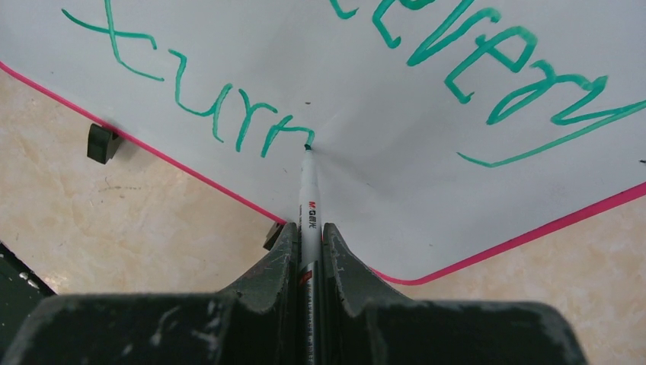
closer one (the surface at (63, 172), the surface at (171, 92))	surface at (171, 92)
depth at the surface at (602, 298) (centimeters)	32.7
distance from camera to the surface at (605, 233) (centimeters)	32.0
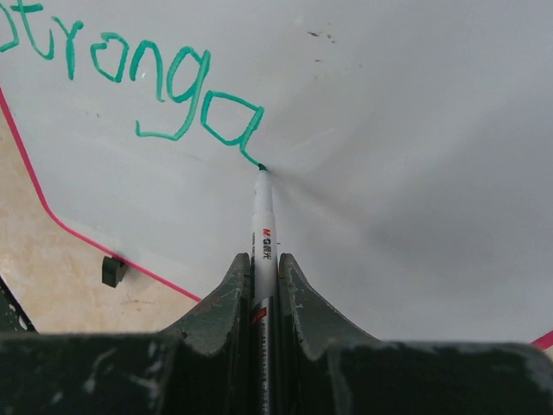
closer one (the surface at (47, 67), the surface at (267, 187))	surface at (267, 187)
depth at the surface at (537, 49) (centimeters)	10.8
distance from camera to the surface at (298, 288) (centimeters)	10.1
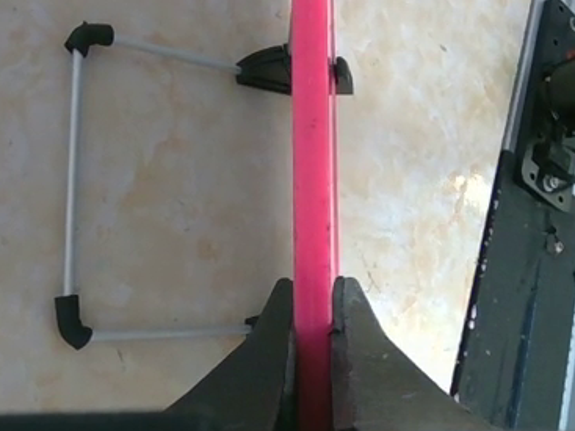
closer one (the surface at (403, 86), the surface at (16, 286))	surface at (16, 286)
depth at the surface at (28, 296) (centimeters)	31.5
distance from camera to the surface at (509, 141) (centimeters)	54.6
